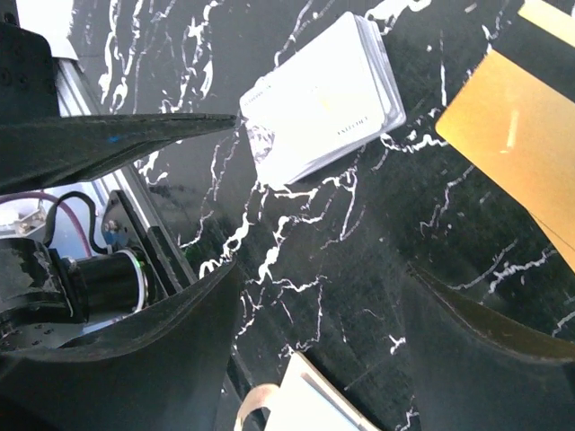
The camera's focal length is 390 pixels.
Length of the straight line joining the surface at column 377, row 76 and the surface at column 486, row 391? -> 0.143 m
From where the camera stands, is the surface at column 238, row 69 or the surface at column 377, row 76 closer? -> the surface at column 377, row 76
Compute the depth of the surface at column 131, row 399 in camera coordinates. -> 0.068 m
How much farther away does the surface at column 510, row 204 sit than the surface at column 486, row 391? -> 0.084 m
Need depth of the surface at column 152, row 301 from the camera. -> 0.383 m
Let me know the depth of the surface at column 532, row 321. -> 0.149 m
distance the surface at column 152, row 301 and the surface at column 510, row 204 -> 0.330 m
